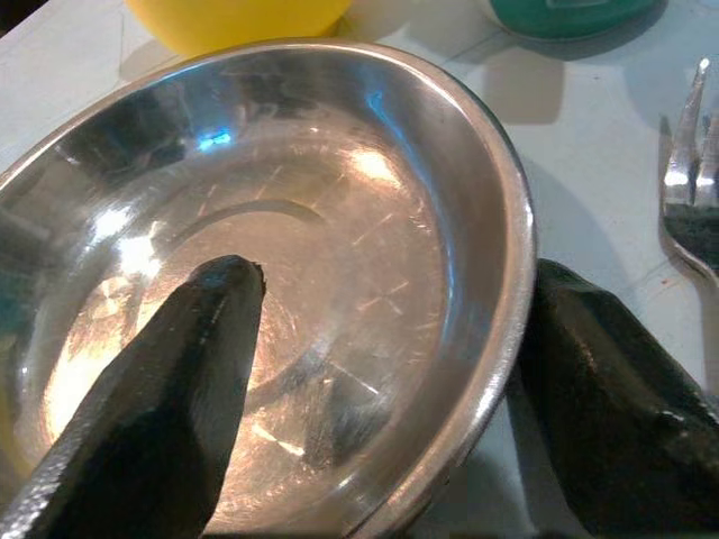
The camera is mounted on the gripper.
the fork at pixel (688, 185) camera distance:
0.110 m
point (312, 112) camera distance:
0.155 m
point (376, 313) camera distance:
0.118 m
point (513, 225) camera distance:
0.083 m
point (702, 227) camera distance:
0.102 m
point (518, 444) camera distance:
0.088 m
